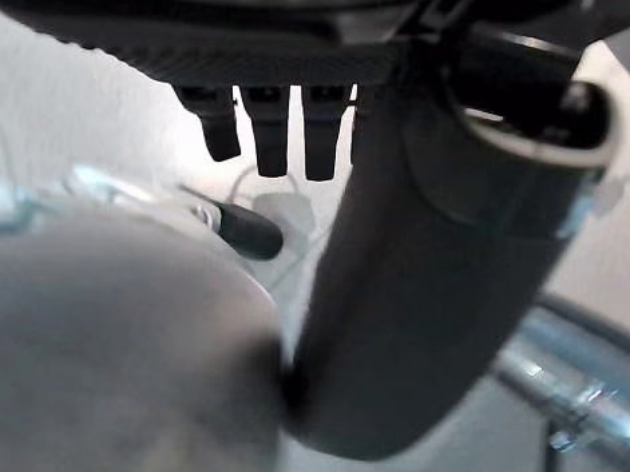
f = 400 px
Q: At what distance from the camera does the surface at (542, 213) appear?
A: 48 mm
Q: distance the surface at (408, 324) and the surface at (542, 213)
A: 25 mm
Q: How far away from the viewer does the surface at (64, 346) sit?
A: 78 mm
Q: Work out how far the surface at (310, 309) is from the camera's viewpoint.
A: 78 mm
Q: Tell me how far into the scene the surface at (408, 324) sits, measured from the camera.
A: 63 mm
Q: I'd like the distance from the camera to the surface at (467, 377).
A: 68 mm
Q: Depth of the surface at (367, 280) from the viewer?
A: 62 mm
